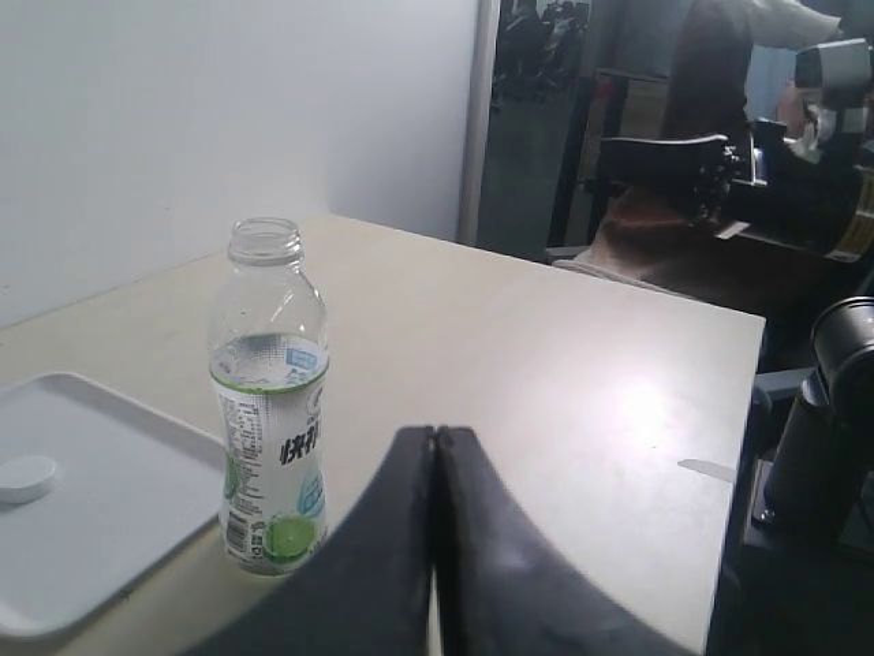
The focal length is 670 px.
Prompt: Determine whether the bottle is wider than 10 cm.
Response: nope

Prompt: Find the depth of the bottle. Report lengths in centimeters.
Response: around 37.7 cm

